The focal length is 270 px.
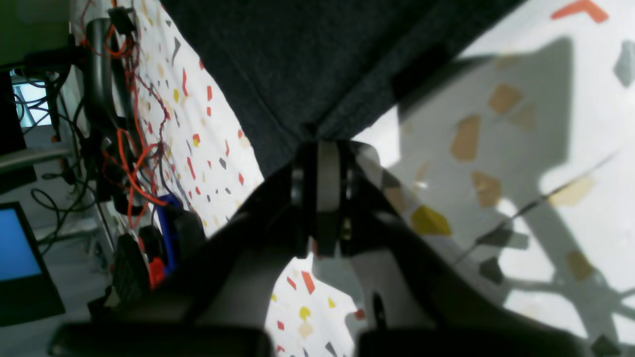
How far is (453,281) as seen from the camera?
0.057 metres

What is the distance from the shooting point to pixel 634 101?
0.207 ft

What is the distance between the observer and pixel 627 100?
64 mm
